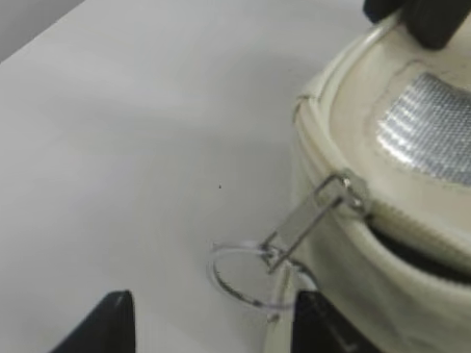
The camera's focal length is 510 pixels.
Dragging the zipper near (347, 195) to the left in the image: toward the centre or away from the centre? toward the centre
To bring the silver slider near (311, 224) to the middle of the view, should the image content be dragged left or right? left
